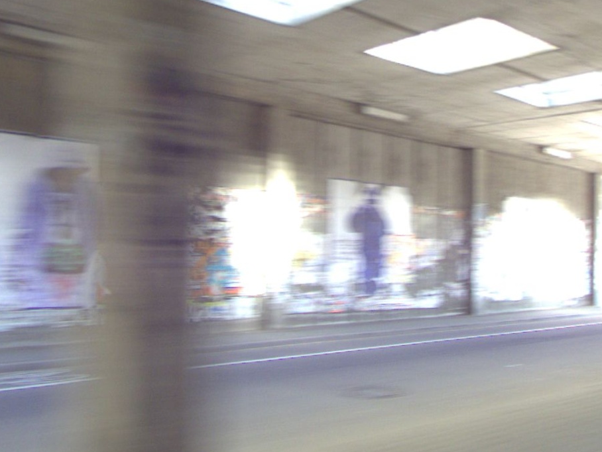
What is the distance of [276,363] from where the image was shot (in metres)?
9.48

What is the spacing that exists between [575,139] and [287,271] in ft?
35.0

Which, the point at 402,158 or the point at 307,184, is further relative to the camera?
the point at 402,158

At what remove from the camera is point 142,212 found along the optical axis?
278 centimetres

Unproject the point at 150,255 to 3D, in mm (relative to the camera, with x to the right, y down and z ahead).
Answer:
(-651, 125, 2812)

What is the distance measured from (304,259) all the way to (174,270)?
460 inches

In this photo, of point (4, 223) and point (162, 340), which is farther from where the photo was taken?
point (4, 223)

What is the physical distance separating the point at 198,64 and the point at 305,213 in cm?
1160

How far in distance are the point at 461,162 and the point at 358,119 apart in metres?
4.43

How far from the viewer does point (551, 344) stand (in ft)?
38.8

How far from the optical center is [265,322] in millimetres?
13461

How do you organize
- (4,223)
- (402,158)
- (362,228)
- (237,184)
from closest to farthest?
1. (4,223)
2. (237,184)
3. (362,228)
4. (402,158)

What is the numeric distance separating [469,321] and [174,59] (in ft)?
47.3

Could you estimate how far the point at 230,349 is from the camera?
10990 millimetres

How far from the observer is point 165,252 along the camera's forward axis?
287cm

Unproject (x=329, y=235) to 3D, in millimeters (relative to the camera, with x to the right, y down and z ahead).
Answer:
(665, 217, 15016)

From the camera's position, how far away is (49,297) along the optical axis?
10.8m

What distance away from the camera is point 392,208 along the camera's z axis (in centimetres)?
1645

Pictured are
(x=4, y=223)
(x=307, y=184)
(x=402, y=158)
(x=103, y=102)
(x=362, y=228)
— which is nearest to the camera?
(x=103, y=102)

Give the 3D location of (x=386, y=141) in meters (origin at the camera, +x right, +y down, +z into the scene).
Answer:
(2.12, -2.02, 16.37)

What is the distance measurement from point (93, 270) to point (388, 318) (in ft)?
43.9

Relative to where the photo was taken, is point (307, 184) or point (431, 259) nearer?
point (307, 184)

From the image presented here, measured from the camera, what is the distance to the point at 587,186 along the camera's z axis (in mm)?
22937
